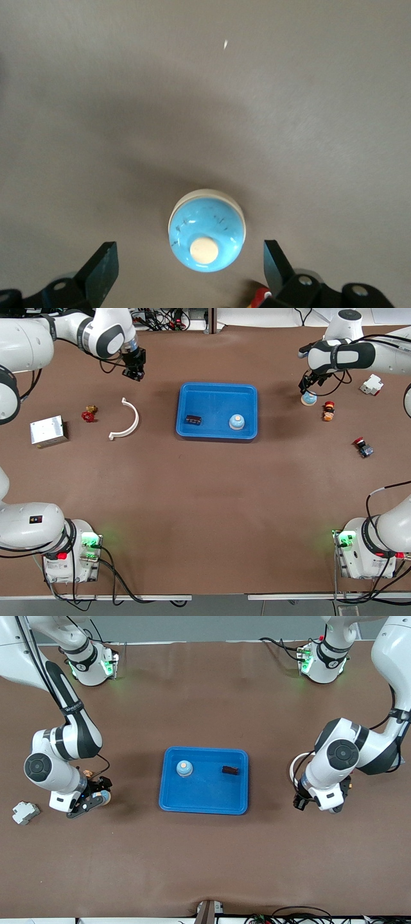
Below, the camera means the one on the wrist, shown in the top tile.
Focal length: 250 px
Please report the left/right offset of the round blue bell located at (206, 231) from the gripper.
Right 11 mm
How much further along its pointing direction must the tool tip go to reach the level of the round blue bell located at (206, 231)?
9 mm
